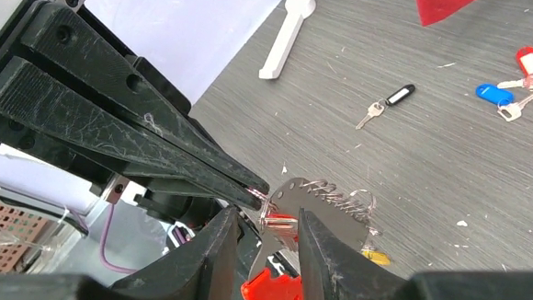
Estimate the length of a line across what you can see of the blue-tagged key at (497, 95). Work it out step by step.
Physical span ≈ 4.8 cm
Opposite edges: (477, 87), (512, 102)
Apparent span = √((512 − 477)² + (102 − 87)²) = 38 px
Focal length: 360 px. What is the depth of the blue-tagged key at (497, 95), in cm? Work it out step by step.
Distance = focal length × physical span / apparent span = 360 × 4.8 / 38 = 45.5 cm
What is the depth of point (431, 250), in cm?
43.9
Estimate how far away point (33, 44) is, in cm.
13.7
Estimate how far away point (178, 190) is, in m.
0.21
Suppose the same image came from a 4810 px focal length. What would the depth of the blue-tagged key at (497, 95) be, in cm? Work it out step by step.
Distance = focal length × physical span / apparent span = 4810 × 4.8 / 38 = 607.6 cm
